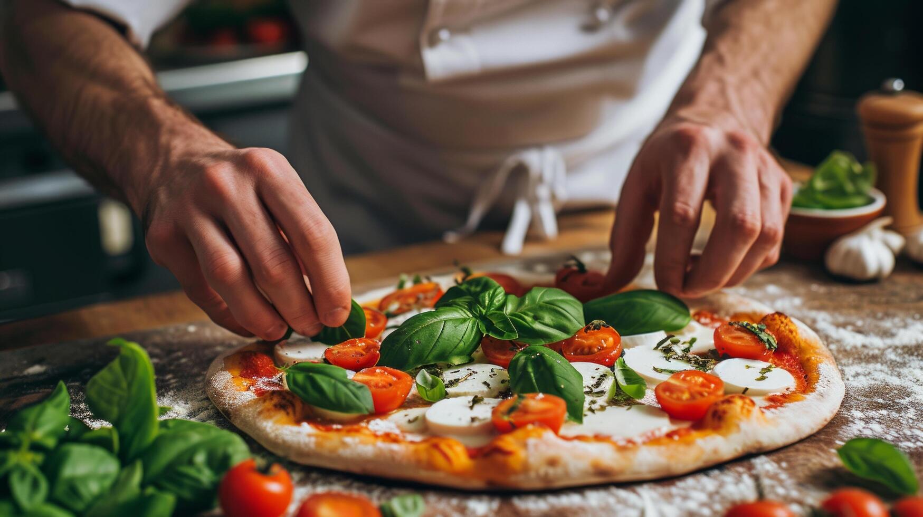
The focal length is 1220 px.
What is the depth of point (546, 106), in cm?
88.8
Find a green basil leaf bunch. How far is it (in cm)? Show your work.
Location: (480, 321)
Edge pixels: (382, 345), (580, 303)
Apparent size = √((580 - 382)² + (345 - 303)²) = 202 px
Actual size ≈ 10.5 cm
Distance from the camera = focal length × actual size / apparent size = 1220 × 10.5 / 202 = 63.4 cm
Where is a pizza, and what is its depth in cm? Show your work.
Location: (533, 381)
Edge pixels: (206, 386), (838, 376)
Apparent size = √((838 - 206)² + (386 - 376)²) = 632 px
Actual size ≈ 31.7 cm
Distance from the camera = focal length × actual size / apparent size = 1220 × 31.7 / 632 = 61.2 cm
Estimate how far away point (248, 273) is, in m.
0.597
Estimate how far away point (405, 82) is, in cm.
86.7
